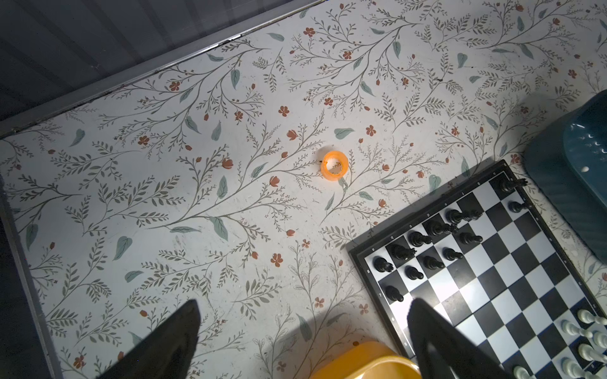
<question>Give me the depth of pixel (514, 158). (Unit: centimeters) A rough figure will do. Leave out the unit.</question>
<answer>35</answer>
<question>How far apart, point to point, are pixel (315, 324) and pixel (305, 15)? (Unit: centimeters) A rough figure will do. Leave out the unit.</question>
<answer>46</answer>
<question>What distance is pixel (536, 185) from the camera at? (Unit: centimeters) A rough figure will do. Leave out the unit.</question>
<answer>34</answer>
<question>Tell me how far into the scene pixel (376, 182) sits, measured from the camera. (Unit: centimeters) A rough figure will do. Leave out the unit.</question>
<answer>33</answer>
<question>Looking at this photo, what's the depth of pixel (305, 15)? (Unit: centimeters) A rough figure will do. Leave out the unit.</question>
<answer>37</answer>
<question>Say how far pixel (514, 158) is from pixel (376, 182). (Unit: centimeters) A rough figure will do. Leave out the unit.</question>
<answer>24</answer>
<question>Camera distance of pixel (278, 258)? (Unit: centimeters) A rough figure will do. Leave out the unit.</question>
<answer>30</answer>
